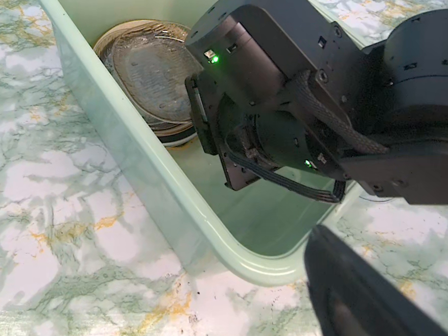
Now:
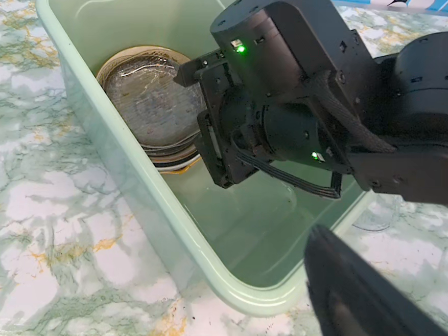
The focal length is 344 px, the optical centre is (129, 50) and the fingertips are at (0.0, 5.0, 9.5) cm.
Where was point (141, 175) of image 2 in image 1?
[144, 149]
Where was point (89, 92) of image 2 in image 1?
[86, 62]
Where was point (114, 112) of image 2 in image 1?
[114, 82]
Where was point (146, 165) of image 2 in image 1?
[150, 139]
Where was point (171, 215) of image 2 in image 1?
[176, 187]
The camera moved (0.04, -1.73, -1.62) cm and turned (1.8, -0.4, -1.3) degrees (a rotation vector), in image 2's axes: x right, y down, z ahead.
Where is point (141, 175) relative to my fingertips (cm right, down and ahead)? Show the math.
In image 1: (144, 149)
Lens distortion: small, but non-square pixels can throw off triangulation
Estimated depth ≈ 27.5 cm
Right of the camera ≈ 1.0 cm
Down from the camera ≈ 9.4 cm
From the fingertips = (right, down, depth) - fingertips = (1.0, 9.4, 27.5) - (0.0, 5.0, 9.5) = (1.0, 4.4, 18.0) cm
Between the fingers? no
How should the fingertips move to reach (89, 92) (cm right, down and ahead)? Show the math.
In image 1: (86, 62)
Lens distortion: small, but non-square pixels can throw off triangulation
Estimated depth ≈ 31.4 cm
Right of the camera ≈ -3.7 cm
Down from the camera ≈ 3.6 cm
From the fingertips = (right, down, depth) - fingertips = (-3.7, 3.6, 31.4) - (0.0, 5.0, 9.5) = (-3.7, -1.4, 21.9) cm
Between the fingers? no
